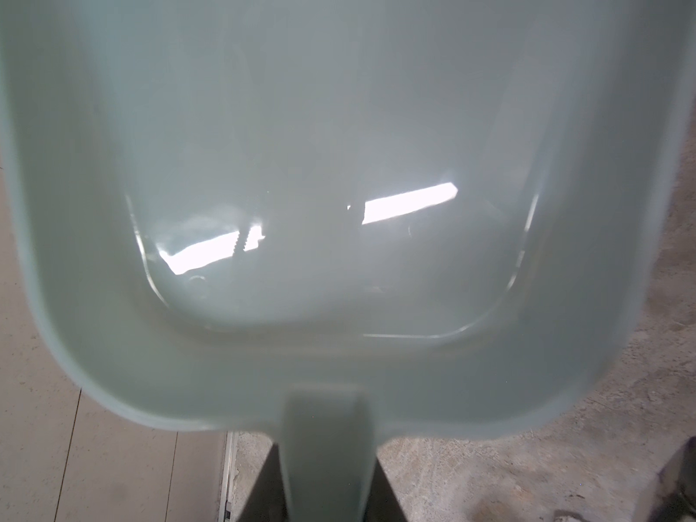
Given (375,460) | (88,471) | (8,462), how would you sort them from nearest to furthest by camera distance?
(375,460)
(8,462)
(88,471)

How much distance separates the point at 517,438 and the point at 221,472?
0.355m

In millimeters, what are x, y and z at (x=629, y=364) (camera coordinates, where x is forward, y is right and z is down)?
(260, 228, 80)

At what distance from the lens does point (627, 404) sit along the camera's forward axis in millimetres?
253

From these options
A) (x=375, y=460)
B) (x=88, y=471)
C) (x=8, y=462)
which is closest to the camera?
(x=375, y=460)

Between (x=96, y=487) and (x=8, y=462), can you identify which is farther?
(x=96, y=487)

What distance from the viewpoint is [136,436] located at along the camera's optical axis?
0.297 m

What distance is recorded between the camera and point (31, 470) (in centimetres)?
21.3

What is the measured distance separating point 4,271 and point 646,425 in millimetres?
534

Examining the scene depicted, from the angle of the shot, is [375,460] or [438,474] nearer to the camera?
[375,460]

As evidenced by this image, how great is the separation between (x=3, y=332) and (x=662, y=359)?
53.5cm

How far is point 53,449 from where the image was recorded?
0.747 ft

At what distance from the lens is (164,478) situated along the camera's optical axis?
321mm

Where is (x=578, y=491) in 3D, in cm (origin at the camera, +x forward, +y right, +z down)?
(24.7, 18.4, 17.4)

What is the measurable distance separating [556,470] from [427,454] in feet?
0.333

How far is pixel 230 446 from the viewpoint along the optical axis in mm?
365

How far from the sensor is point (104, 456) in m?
0.265

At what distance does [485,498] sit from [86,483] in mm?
377

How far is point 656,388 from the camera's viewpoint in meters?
0.251

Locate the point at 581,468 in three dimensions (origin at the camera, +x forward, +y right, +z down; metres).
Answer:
(0.251, 0.188, 0.158)

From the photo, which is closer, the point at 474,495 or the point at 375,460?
the point at 375,460

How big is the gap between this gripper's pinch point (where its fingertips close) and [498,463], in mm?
255

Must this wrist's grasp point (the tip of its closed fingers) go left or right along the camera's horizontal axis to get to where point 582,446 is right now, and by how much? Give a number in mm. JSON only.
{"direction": "right", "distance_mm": 202}

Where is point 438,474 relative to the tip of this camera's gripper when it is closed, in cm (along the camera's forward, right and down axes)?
(18.7, 9.6, 13.5)

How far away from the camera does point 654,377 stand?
253mm

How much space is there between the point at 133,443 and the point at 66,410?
0.272 feet
